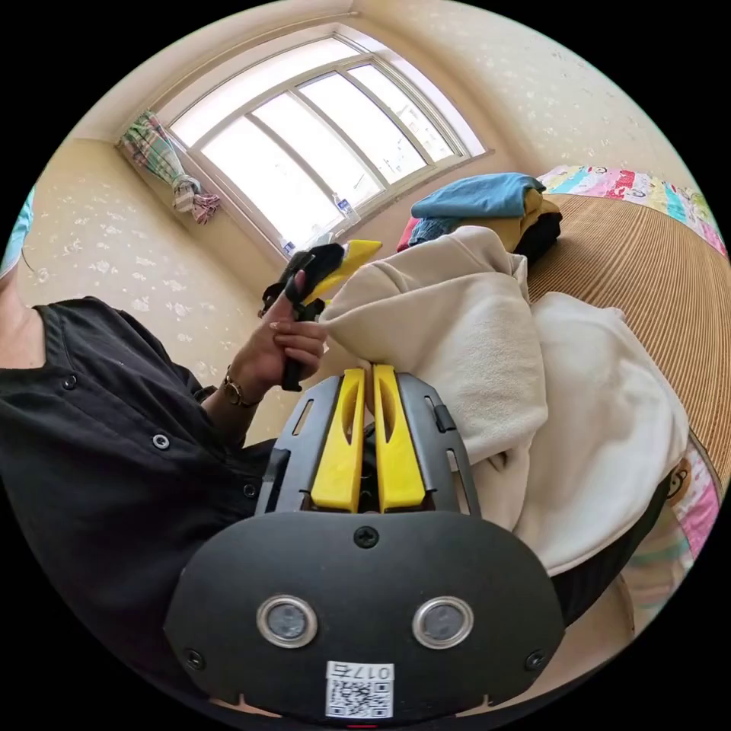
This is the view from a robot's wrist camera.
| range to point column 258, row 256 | 121.7 centimetres |
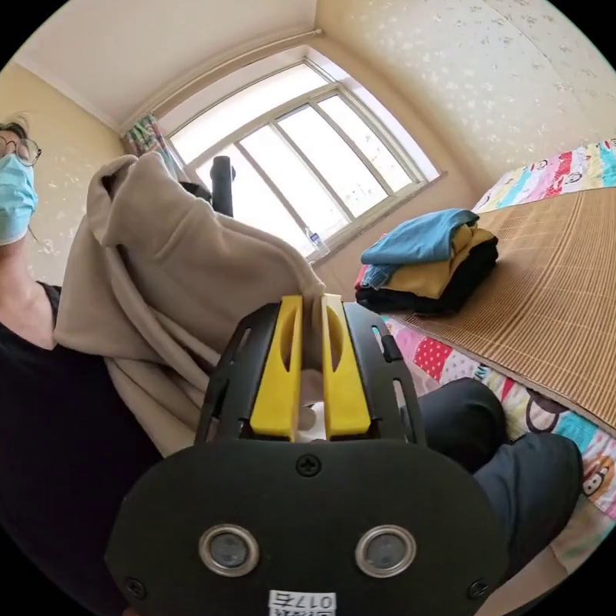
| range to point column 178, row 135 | 155.1 centimetres |
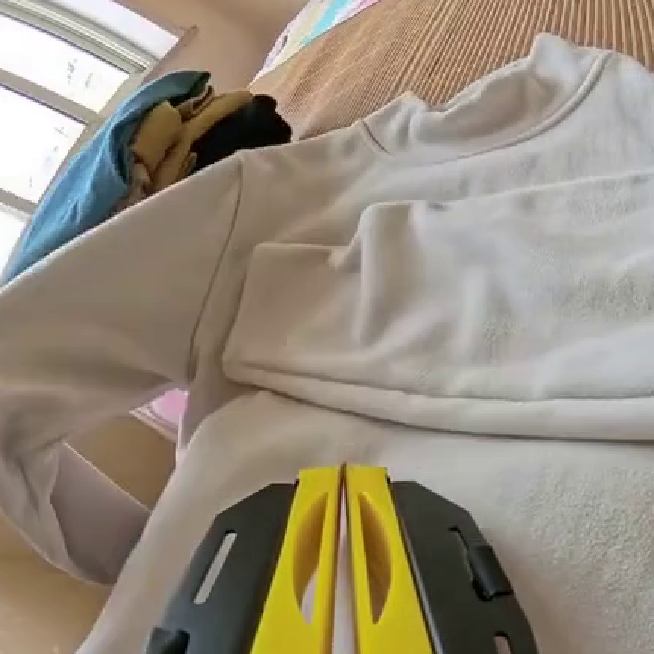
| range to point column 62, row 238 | 44.4 centimetres |
